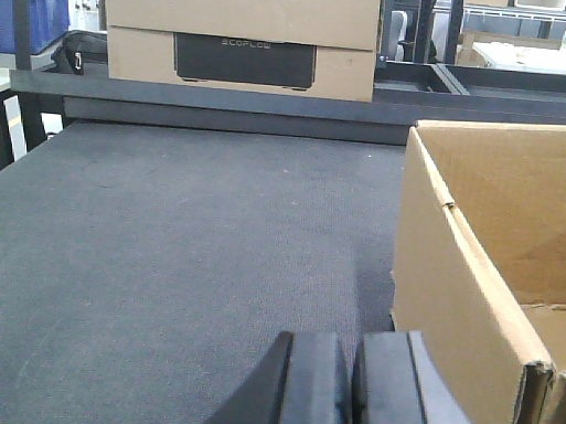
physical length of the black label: 246 millimeters
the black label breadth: 73 millimeters
